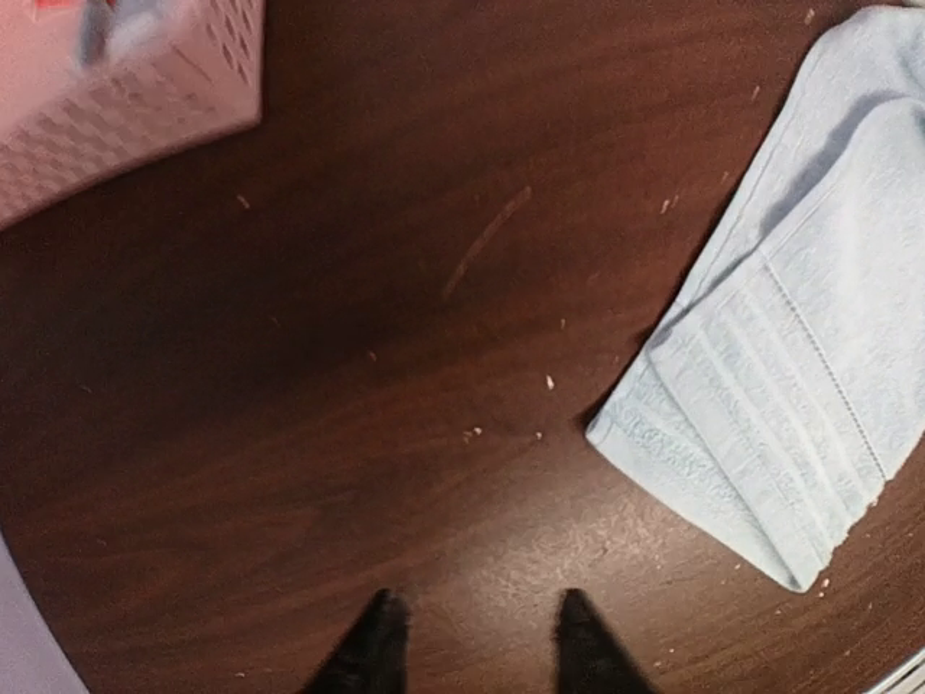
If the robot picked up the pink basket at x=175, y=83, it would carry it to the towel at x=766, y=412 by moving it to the right in the frame.
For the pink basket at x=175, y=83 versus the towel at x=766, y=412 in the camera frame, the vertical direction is up.
